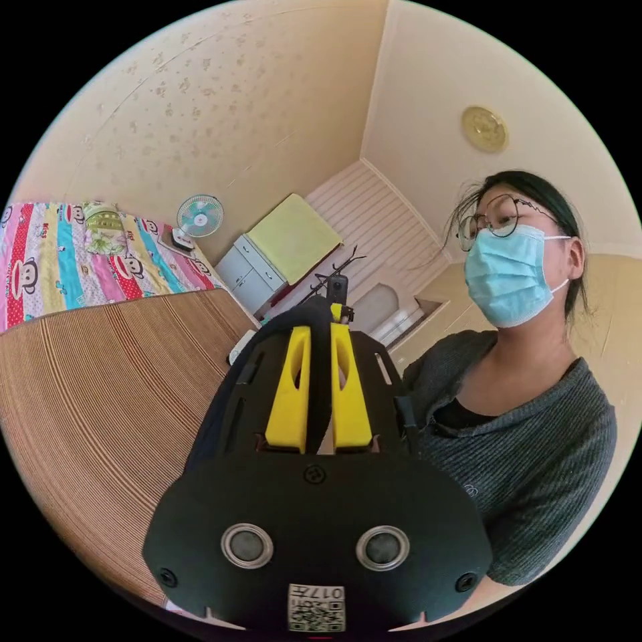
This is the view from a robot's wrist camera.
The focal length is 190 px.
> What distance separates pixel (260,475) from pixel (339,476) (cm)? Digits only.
2.4
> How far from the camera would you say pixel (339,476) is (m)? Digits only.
0.046
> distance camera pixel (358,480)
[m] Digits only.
0.045
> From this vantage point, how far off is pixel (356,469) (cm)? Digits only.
4.7
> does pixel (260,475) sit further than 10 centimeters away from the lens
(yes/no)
no
